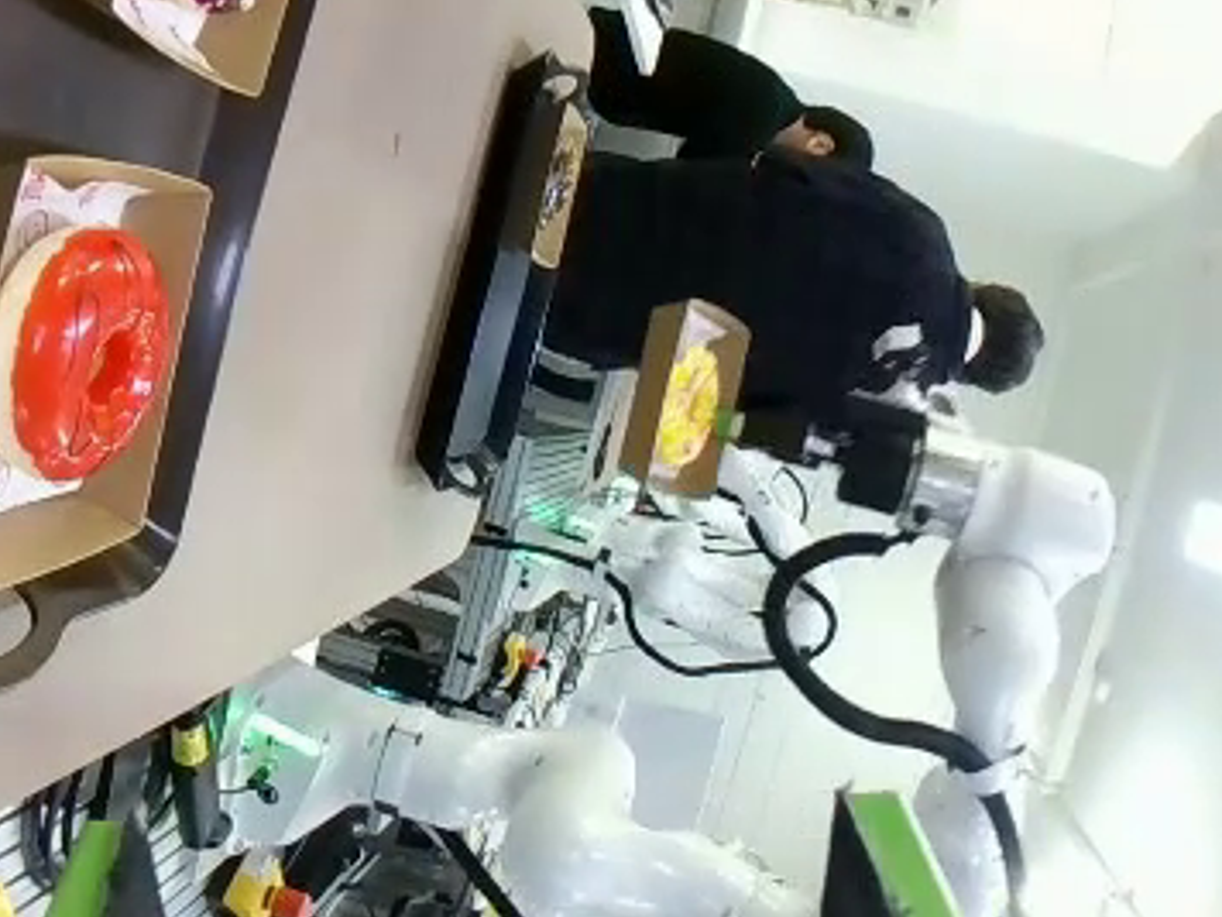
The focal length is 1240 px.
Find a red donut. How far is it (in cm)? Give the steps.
Location: (70, 372)
Endpoints: (44, 475), (105, 229)
Span in the image = √((105 - 44)² + (475 - 229)²) = 253 px
Physical span ≈ 8.8 cm
Distance from the camera = focal length × physical span / span in the image = 1240 × 8.8 / 253 = 43.1 cm
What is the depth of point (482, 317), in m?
1.070
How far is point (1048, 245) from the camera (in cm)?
514.7
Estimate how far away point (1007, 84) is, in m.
4.625
